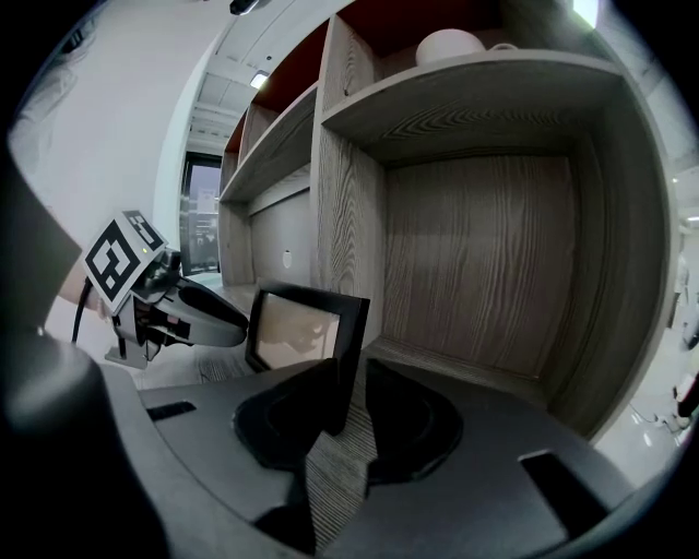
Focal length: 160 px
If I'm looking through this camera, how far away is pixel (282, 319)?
About 14.1 cm.

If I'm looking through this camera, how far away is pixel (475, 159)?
About 14.6 cm.

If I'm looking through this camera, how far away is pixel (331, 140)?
About 13.5 cm.

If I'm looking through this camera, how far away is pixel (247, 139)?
About 29.6 cm.

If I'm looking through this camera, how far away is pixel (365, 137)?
About 14.3 cm.

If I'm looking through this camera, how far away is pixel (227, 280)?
About 57.3 cm.

